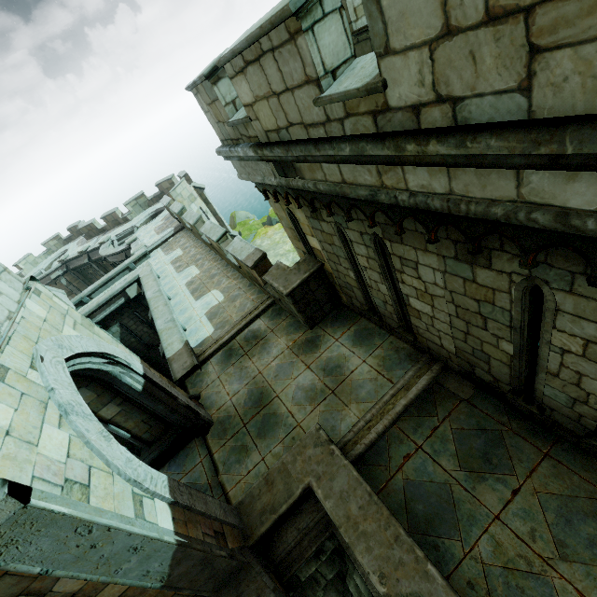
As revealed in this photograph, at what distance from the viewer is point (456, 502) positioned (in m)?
4.48

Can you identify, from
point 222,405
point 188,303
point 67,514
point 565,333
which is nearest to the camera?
point 67,514

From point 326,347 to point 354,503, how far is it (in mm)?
3605

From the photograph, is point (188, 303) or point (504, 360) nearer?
point (504, 360)

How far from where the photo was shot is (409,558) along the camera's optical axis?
3.78 m

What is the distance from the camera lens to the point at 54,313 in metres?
4.89

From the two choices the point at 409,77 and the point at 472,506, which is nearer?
the point at 409,77

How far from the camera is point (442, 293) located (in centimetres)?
436

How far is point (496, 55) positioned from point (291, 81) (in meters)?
2.33

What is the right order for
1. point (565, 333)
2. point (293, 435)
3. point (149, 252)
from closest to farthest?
point (565, 333)
point (293, 435)
point (149, 252)

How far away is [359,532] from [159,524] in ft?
8.72

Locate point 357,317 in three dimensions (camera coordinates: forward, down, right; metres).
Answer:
(7.80, 0.50, 1.55)

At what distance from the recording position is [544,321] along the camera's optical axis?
3266 millimetres

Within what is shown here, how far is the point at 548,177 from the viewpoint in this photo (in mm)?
2070

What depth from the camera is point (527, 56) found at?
5.72 feet

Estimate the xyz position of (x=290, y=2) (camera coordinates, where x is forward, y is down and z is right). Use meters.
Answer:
(2.73, -2.71, -0.07)

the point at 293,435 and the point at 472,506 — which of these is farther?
the point at 293,435

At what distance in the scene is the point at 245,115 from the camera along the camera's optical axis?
502cm

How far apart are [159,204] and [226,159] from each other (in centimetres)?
2577

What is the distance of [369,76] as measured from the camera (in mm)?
2746

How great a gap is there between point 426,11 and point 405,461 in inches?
226

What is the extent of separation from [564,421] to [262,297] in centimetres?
850

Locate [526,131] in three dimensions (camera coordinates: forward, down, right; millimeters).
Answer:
(1876, -1046, 1433)
